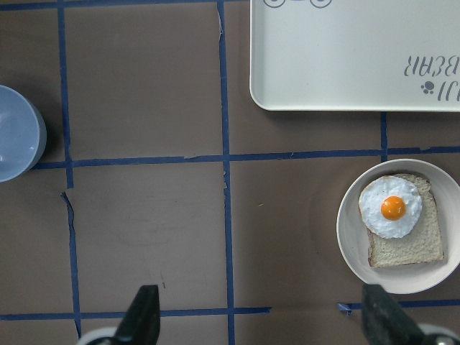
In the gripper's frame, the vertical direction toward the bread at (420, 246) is down.
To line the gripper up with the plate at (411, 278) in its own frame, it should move 10.2 inches right and 5.4 inches down.
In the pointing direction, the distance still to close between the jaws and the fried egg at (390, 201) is 12.5 inches.
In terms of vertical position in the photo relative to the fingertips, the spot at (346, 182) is further up.
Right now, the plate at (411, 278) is 17.4 inches from the gripper tips.
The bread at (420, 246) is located 17.0 inches from the end effector's fingertips.
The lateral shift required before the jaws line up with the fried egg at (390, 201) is 8.5 inches right.
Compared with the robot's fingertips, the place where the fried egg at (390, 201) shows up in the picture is higher.
